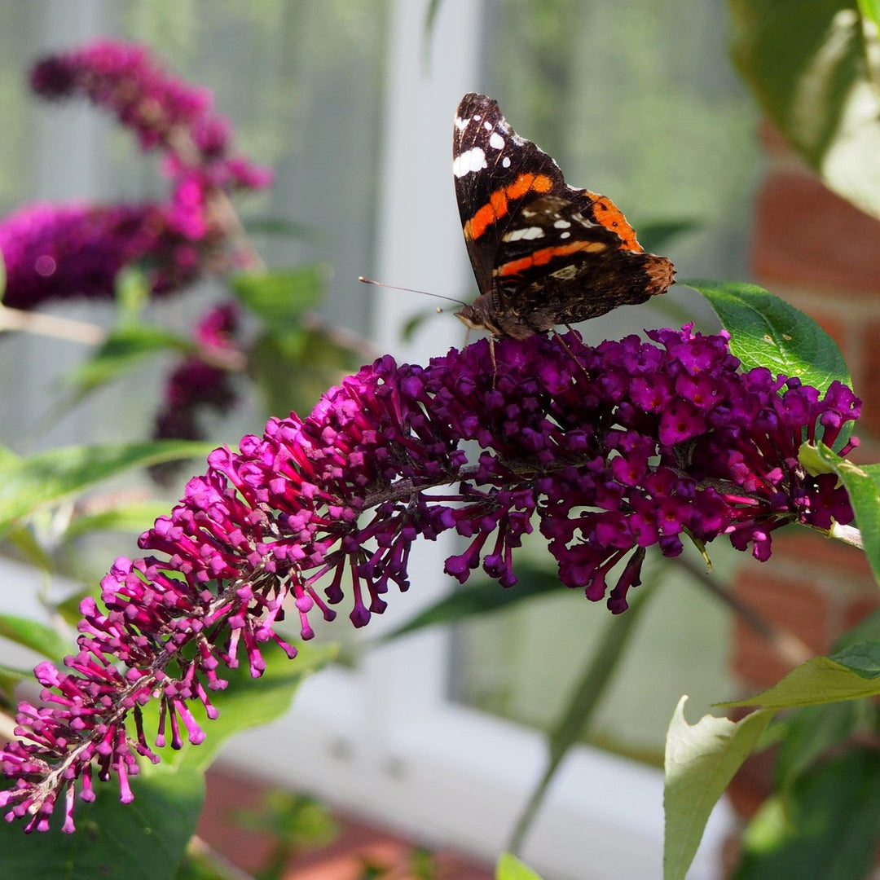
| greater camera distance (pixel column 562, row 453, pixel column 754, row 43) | Pixel column 754, row 43. |
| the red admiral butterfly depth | 21.4cm. |
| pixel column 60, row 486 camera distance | 22.2cm. |
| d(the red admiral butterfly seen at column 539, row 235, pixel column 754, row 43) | 5.2cm. |
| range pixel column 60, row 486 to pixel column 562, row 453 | 7.7cm. |
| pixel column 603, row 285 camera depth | 21.9cm. |
